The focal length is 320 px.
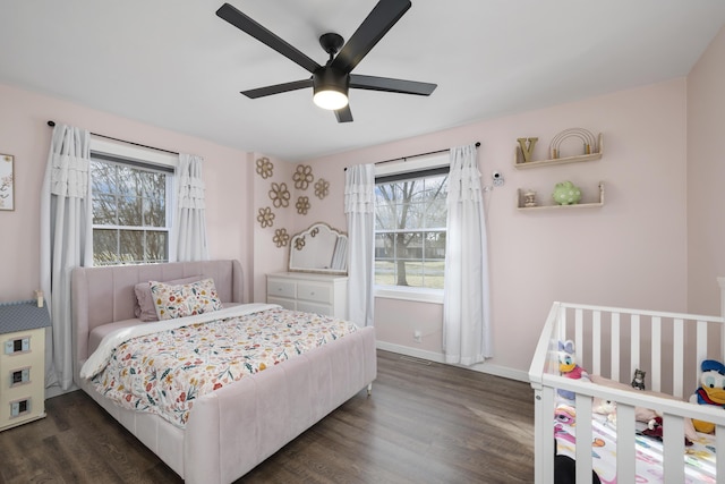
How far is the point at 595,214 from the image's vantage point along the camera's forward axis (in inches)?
104

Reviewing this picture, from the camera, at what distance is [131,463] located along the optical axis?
184 cm

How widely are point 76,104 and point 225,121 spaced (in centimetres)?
120

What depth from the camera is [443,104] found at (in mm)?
2768

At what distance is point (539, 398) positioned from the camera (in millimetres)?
1059

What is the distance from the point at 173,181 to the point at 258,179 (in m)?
1.02

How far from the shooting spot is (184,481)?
172cm

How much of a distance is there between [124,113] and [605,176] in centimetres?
429

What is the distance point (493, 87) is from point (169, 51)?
2.30 meters

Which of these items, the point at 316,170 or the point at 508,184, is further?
the point at 316,170

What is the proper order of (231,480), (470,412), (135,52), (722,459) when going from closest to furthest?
(722,459)
(231,480)
(135,52)
(470,412)

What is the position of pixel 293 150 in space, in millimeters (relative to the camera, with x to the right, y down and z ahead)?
(-881, -1180, 4059)

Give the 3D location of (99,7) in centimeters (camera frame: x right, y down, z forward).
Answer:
(-136, -121, 163)

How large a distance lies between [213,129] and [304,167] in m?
1.41

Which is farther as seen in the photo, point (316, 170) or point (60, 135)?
point (316, 170)

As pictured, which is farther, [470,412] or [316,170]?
[316,170]

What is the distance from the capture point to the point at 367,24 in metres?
1.33

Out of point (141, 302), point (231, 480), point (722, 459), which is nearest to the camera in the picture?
point (722, 459)

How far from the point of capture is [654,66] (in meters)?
2.18

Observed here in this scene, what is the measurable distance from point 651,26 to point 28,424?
4716mm

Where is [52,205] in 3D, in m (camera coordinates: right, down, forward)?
(-2.57, -0.30, 2.62)

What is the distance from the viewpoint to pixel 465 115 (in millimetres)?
2996

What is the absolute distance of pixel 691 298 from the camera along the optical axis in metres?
2.27
